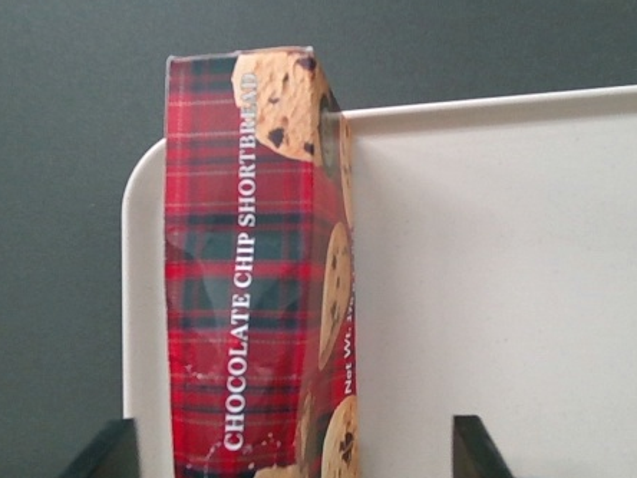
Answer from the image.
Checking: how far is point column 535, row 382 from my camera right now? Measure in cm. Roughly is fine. 20
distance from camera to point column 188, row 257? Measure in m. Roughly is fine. 0.14
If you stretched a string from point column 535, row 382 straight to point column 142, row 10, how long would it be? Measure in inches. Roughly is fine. 9
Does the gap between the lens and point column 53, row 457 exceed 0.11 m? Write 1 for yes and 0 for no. 1
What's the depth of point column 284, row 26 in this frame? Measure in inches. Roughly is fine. 9
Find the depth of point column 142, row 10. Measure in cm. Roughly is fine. 24
